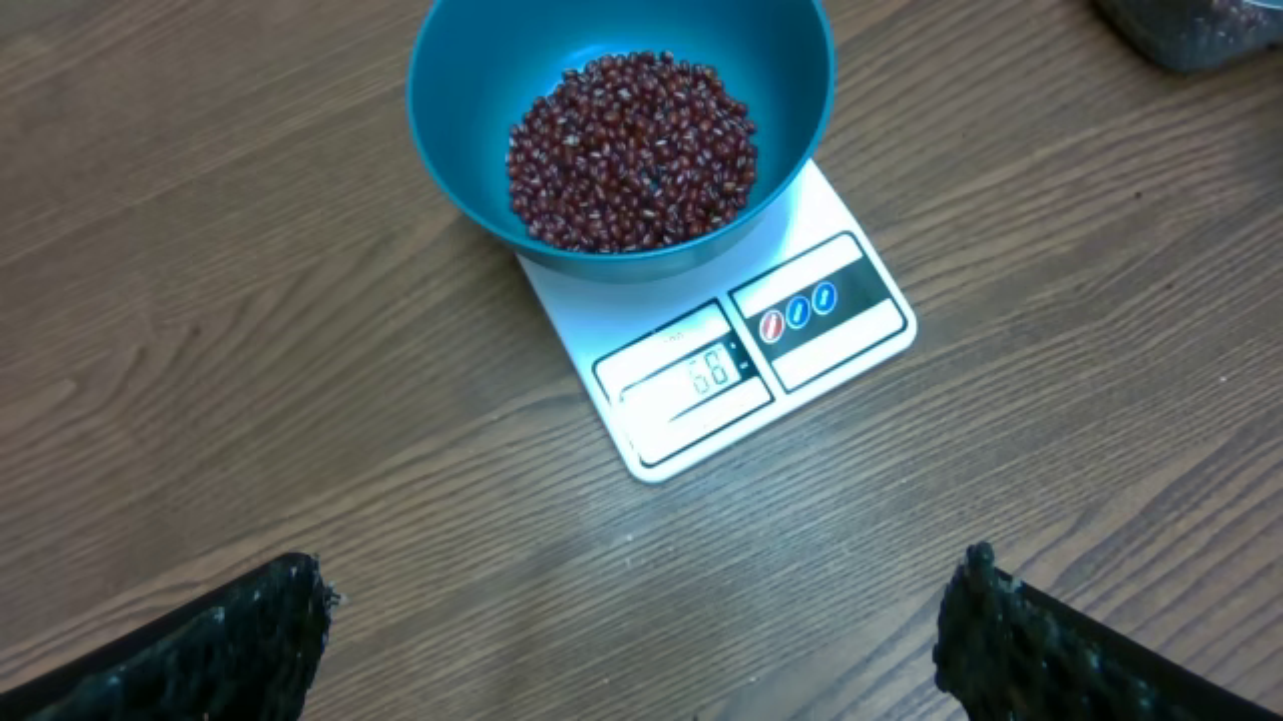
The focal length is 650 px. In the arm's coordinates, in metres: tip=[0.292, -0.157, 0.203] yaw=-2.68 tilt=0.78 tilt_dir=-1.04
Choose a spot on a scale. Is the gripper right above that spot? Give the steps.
Scale: at (740, 361)
Where the gripper would land: (670, 582)
Error right in the picture ~ 0.033 m
Error up in the picture ~ 0.098 m
Picture right, in the arm's axes = (cos(yaw), sin(yaw)) = (cos(-2.68), sin(-2.68)) = (-0.895, -0.445)
Picture up, in the arm's axes = (-sin(yaw), cos(yaw)) = (0.445, -0.895)
Move = error right * picture right + error up * picture up = 0.033 * (-0.895, -0.445) + 0.098 * (0.445, -0.895) = (0.014, -0.102) m
Target = tip + move = (0.292, -0.157) + (0.014, -0.102) = (0.306, -0.259) m
Distance to move = sqrt(0.014**2 + (-0.102)**2) = 0.103 m
Lined up (within 0.02 m)? 0.103 >= 0.02, so no
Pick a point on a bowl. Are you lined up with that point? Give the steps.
Bowl: at (462, 119)
Where the gripper would land: (670, 582)
Error right in the picture ~ -0.089 m
Error up in the picture ~ 0.193 m
Picture right, in the arm's axes = (cos(yaw), sin(yaw)) = (cos(-2.68), sin(-2.68)) = (-0.895, -0.445)
Picture up, in the arm's axes = (-sin(yaw), cos(yaw)) = (0.445, -0.895)
Move = error right * picture right + error up * picture up = -0.089 * (-0.895, -0.445) + 0.193 * (0.445, -0.895) = (0.166, -0.133) m
Target = tip + move = (0.292, -0.157) + (0.166, -0.133) = (0.458, -0.290) m
Distance to move = sqrt(0.166**2 + (-0.133)**2) = 0.213 m
Lined up (within 0.02 m)? 0.213 >= 0.02, so no
